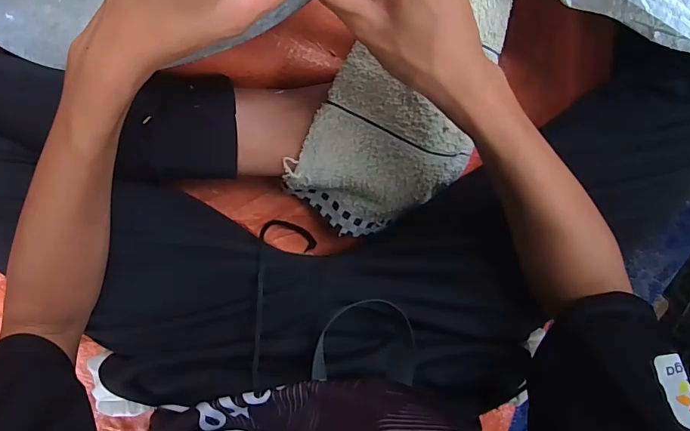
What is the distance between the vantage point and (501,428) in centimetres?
50.8

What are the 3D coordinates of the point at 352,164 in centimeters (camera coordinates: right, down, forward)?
(0.6, -4.1, 38.2)

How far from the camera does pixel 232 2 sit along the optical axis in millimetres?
216

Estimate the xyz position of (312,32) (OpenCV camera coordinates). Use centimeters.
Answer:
(-2.5, -16.1, 38.9)

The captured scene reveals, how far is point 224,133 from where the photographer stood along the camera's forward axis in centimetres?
35.3

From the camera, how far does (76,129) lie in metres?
0.223

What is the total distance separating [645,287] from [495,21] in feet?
1.027

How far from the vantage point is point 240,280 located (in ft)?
1.223

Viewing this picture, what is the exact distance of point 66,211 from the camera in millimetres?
246

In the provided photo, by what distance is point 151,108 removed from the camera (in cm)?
32.6

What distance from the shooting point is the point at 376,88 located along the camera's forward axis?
363 millimetres

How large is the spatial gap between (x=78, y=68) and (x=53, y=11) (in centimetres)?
17.5

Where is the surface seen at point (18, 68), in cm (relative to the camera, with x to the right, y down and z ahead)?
(-27.1, -11.8, 30.4)

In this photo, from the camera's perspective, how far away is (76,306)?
0.298 m

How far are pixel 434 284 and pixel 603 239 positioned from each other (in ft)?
0.524

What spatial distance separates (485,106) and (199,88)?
225 mm
